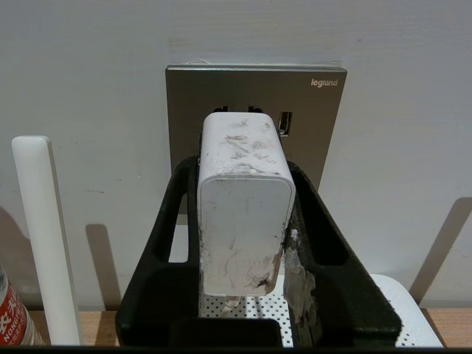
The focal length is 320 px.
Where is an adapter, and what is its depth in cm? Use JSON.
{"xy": [246, 206], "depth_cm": 10.0}
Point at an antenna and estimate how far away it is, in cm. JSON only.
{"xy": [42, 236], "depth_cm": 13.1}
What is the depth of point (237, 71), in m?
0.145
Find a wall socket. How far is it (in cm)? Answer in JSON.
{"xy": [254, 93], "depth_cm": 15.1}
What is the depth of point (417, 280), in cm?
24.3
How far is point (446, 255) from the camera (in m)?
0.229
